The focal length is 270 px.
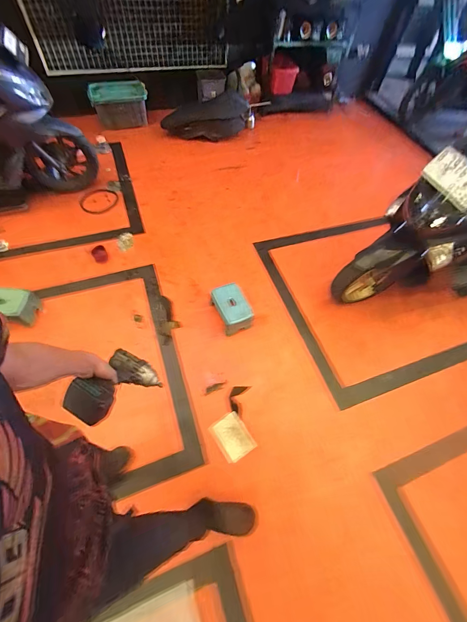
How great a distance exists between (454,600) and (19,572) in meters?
1.445

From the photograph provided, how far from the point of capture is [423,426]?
1.409m

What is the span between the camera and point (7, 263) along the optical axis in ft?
5.685

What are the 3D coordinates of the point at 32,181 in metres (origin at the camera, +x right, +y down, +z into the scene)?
(-1.506, -0.969, 2.000)

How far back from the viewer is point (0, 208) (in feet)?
6.399

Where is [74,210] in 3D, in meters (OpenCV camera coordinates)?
(-1.206, -0.759, 2.035)

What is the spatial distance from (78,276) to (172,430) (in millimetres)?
1160

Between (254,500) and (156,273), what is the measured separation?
1430 millimetres

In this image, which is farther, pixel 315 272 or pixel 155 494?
pixel 315 272

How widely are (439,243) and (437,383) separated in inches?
32.72

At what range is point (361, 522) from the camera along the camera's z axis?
122.9cm

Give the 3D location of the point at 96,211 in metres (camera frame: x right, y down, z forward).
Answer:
(-1.058, -0.769, 2.071)

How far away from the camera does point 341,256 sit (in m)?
1.948

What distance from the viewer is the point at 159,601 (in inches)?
41.46

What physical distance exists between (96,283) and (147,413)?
916mm

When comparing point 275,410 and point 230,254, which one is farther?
point 230,254

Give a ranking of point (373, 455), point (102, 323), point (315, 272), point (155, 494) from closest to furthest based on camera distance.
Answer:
point (155, 494), point (373, 455), point (102, 323), point (315, 272)

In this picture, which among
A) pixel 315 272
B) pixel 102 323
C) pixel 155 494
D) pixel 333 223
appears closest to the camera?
pixel 155 494

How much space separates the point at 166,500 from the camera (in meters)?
1.226

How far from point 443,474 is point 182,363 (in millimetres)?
1467

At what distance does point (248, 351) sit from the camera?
5.246 feet

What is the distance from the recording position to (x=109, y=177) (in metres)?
2.188

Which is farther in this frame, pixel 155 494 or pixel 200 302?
pixel 200 302
